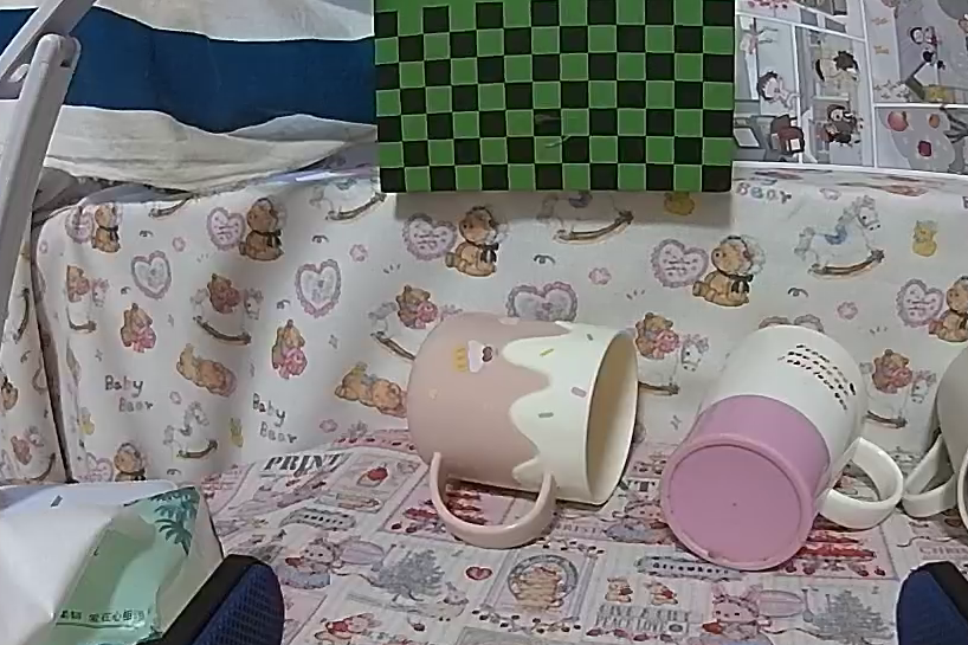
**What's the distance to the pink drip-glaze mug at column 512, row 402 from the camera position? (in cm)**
Approximately 31.0 centimeters.

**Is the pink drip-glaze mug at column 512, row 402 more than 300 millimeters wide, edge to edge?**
no

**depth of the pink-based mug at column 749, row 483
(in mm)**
Maybe 270 millimeters.

